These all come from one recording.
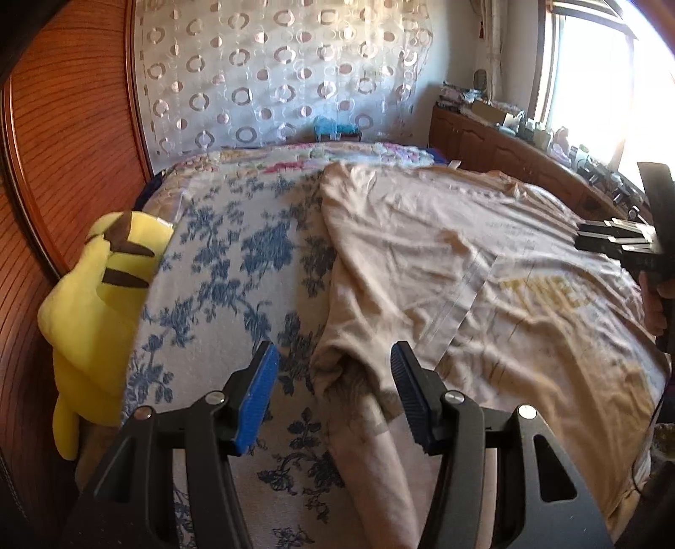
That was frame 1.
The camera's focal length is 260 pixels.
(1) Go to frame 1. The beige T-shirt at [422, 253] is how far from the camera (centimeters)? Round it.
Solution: 21
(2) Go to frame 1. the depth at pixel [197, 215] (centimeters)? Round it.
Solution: 26
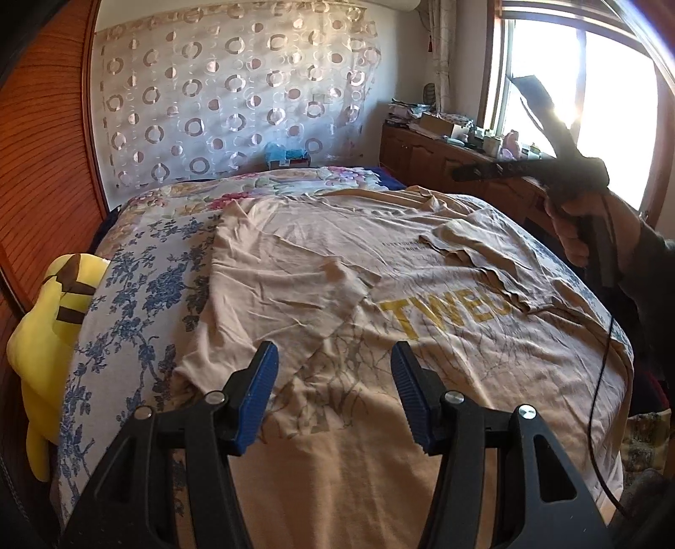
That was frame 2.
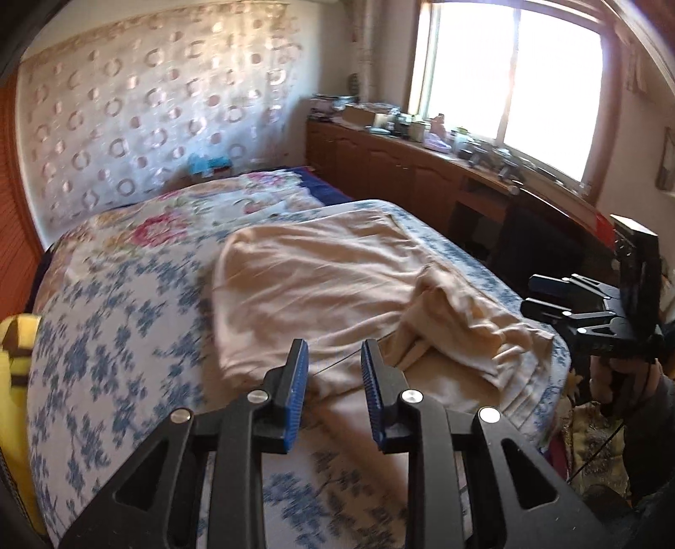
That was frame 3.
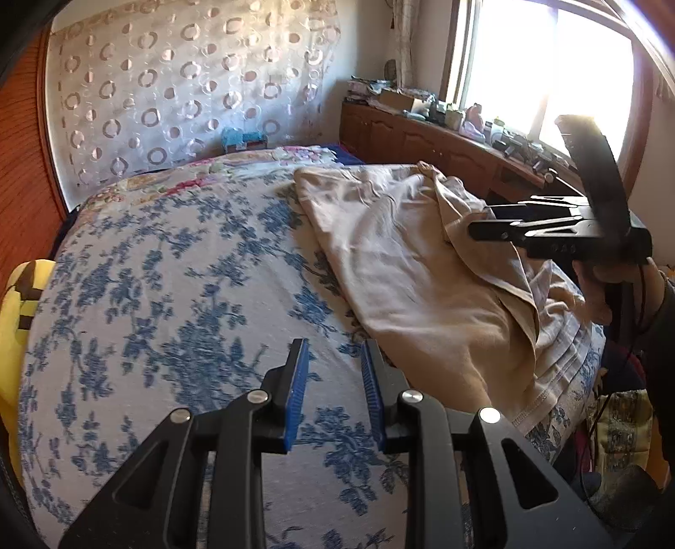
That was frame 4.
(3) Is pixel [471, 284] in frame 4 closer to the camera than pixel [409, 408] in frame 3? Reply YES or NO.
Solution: NO.
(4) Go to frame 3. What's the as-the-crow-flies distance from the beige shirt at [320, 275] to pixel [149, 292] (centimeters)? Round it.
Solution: 22
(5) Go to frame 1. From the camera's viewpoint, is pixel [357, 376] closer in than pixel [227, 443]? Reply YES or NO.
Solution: NO.
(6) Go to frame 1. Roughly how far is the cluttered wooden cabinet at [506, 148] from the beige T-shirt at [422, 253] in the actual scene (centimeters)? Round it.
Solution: 166
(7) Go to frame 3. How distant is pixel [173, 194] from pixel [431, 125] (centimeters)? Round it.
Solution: 157
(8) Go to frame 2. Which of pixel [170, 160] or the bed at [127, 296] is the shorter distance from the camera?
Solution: bed at [127, 296]
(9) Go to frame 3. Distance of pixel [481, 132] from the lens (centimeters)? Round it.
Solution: 134
